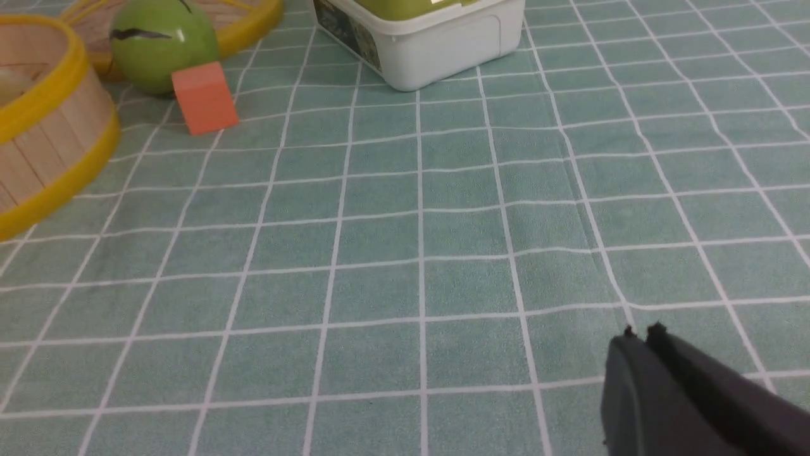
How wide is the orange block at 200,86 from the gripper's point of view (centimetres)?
My estimate is 3.5 cm.

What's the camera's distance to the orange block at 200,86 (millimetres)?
I'd say 393 mm.

